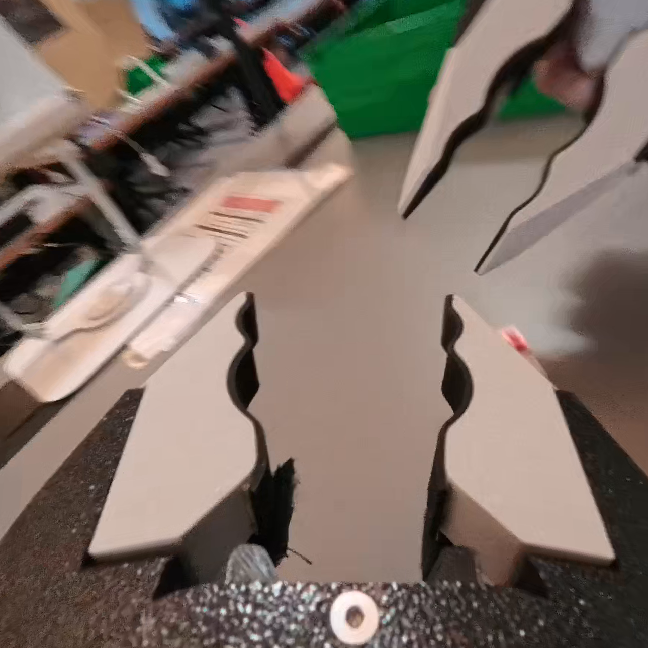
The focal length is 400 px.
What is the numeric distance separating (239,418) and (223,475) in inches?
0.55

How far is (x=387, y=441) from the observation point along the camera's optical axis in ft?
0.685

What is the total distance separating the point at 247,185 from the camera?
0.551m

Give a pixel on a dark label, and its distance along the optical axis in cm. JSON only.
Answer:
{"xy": [24, 16], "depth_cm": 37.4}

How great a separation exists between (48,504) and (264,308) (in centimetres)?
27.4

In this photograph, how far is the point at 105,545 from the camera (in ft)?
0.204

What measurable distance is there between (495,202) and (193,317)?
27.6cm

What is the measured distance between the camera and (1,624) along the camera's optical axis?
0.054 m

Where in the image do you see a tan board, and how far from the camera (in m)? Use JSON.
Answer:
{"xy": [77, 11], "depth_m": 0.399}

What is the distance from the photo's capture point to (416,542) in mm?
169

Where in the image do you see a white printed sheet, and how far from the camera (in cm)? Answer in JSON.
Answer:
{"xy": [244, 215], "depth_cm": 48.6}

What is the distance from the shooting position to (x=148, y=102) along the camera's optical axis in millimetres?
1648

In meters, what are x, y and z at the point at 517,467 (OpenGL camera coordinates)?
(0.035, -0.026, -0.070)

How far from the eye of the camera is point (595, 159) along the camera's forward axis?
14.0 centimetres

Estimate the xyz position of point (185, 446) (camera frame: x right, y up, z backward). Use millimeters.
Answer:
(-26, -23, -78)

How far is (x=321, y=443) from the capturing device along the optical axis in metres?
0.225

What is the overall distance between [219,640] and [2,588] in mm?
34
